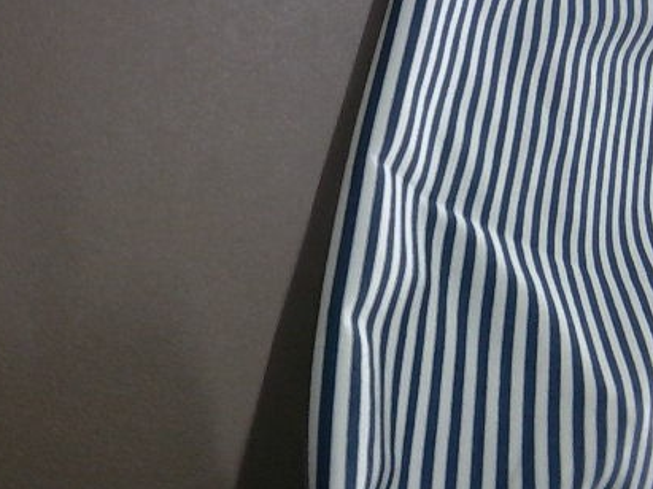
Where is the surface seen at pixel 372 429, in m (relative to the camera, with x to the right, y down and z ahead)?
(0.010, 0.042, 0.172)

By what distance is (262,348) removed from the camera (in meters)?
0.17

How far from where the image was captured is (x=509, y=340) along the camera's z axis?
19.5cm

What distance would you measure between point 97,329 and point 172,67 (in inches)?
2.30

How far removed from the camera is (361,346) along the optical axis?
175mm

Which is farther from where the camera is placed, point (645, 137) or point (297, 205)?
point (645, 137)

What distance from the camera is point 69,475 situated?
0.14 m

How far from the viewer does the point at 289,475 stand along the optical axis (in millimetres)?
167

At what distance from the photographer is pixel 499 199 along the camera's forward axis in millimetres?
207

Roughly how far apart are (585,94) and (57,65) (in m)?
0.16

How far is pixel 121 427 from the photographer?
146mm

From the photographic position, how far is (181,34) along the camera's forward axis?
0.526ft

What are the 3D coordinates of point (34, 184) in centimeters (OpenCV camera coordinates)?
(-5.7, -1.2, 14.0)

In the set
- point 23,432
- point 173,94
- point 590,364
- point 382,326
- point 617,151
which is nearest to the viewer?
point 23,432

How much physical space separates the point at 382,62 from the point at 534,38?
0.06 m

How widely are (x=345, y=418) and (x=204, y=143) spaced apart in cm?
6.9

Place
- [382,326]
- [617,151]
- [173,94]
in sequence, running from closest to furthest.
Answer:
[173,94] → [382,326] → [617,151]

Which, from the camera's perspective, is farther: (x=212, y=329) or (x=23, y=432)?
(x=212, y=329)

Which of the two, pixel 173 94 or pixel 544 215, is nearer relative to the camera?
pixel 173 94

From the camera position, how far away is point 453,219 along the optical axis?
0.20m

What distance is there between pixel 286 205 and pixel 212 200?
19 mm

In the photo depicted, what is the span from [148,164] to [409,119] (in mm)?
72

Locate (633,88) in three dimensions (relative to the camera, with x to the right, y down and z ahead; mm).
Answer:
(102, -52, 250)
